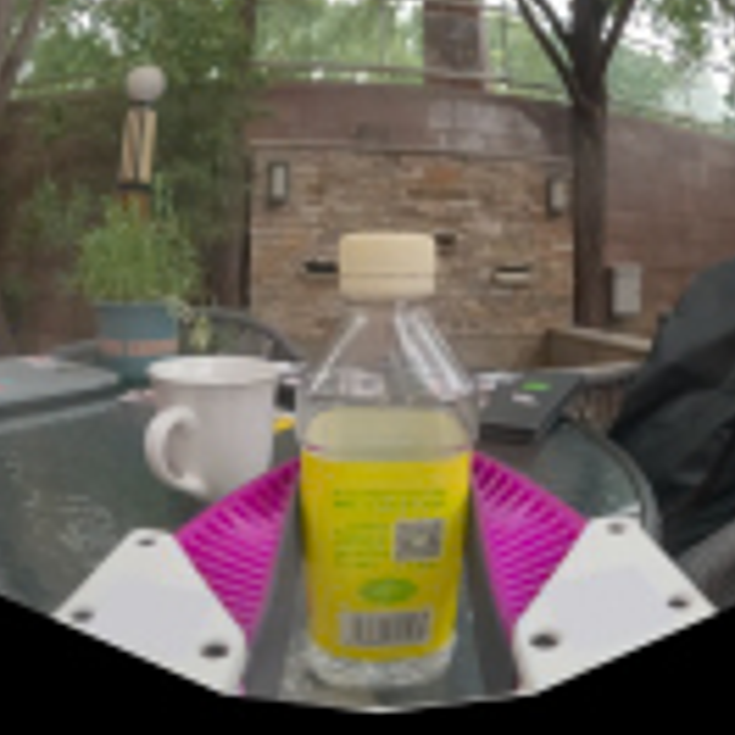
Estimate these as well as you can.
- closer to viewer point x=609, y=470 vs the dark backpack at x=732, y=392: point x=609, y=470
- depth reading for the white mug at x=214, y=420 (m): 0.302
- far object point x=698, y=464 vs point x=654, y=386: point x=654, y=386
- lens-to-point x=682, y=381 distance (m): 0.525
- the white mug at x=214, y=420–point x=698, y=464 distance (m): 0.465
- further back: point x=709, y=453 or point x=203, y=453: point x=709, y=453
